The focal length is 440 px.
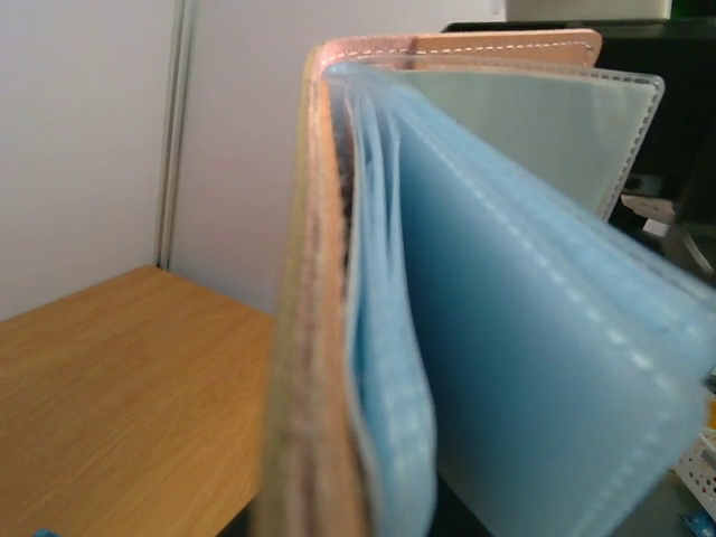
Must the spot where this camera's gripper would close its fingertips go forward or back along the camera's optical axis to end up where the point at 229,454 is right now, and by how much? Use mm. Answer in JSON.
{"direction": "forward", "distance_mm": 464}

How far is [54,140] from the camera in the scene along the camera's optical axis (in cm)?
66.1

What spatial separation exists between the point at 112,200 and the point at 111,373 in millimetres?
337

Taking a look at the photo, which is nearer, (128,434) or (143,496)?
(143,496)

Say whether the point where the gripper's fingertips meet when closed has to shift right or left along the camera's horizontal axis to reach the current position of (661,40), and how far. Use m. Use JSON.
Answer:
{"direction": "right", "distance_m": 0.090}

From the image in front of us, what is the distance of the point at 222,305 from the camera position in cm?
87.7

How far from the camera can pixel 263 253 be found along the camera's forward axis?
0.903 metres

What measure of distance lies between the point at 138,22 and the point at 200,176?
28.5cm

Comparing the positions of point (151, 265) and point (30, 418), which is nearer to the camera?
point (30, 418)

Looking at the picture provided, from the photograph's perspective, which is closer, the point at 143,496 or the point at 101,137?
the point at 143,496

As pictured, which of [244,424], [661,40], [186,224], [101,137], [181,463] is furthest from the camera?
[186,224]

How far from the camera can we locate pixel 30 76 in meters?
0.598

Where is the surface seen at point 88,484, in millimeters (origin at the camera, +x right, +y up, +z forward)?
(-292, -242, 477)

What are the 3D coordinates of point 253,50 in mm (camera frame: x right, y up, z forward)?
(-183, 388, 788)

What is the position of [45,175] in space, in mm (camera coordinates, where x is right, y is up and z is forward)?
(-476, 139, 667)

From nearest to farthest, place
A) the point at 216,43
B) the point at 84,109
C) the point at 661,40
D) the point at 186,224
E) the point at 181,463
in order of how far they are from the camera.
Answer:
the point at 661,40 → the point at 181,463 → the point at 84,109 → the point at 216,43 → the point at 186,224

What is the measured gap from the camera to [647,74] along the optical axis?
0.444 ft

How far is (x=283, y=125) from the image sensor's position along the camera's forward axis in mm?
813

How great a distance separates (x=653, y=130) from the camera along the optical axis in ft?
0.457

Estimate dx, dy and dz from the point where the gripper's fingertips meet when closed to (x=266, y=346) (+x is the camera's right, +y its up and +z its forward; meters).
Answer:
(-0.159, -0.113, 0.696)

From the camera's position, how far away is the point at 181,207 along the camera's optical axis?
93.6cm

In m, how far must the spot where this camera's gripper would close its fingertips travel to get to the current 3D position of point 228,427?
0.566

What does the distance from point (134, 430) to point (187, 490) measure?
116 mm

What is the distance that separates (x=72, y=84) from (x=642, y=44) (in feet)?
2.500

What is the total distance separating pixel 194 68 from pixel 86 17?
210 millimetres

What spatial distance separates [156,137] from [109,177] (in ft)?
0.416

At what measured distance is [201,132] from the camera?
867 mm
